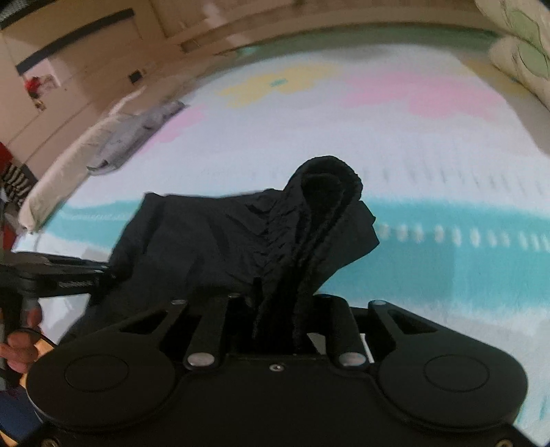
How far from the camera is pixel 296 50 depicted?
772 mm

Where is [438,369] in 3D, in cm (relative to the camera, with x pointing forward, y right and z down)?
(4.7, 3.9, 3.4)

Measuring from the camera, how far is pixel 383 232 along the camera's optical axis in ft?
0.661

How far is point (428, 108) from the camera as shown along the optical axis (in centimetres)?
31.0

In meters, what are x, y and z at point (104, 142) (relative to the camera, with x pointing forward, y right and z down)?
(0.626, -0.536, -0.264)

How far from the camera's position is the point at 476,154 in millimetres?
225

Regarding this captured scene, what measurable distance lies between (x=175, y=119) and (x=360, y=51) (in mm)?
572

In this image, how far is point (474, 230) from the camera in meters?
0.171

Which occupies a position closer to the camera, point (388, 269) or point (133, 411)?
point (133, 411)

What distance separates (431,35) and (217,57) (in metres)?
0.943

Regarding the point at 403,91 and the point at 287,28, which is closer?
the point at 403,91

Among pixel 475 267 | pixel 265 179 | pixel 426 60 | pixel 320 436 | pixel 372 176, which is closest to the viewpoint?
pixel 320 436

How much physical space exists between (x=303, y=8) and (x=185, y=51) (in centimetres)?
67.3

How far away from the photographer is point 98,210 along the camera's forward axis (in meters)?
0.404

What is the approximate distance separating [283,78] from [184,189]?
1.343 ft

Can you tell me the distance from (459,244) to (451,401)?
17.4 centimetres

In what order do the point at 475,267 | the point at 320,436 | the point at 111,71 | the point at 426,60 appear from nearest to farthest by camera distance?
the point at 320,436 < the point at 475,267 < the point at 426,60 < the point at 111,71

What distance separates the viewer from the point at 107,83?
0.823 m

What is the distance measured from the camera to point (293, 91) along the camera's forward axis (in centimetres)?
48.2

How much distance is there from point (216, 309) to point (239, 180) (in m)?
0.247

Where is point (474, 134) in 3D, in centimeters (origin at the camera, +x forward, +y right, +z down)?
(24.7, 25.7, -12.3)

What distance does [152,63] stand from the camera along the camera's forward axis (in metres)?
1.005

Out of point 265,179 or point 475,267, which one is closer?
point 475,267
